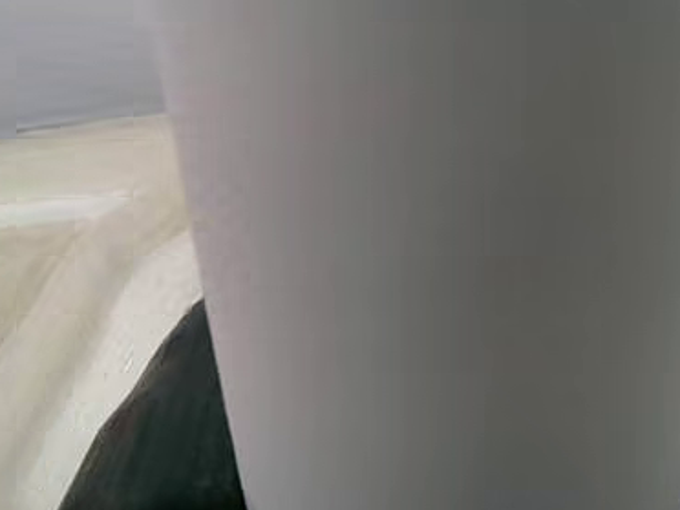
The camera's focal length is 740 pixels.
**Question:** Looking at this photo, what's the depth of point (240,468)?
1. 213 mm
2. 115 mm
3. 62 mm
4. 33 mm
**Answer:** 3

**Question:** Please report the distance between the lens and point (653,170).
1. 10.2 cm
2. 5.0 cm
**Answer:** 2

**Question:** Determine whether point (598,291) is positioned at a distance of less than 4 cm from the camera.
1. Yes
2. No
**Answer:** 2

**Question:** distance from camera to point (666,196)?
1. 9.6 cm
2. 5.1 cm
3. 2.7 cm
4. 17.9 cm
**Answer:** 2

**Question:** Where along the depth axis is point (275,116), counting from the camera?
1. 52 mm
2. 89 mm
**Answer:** 1

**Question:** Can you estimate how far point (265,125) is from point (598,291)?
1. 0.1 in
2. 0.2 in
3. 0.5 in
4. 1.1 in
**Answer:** 4

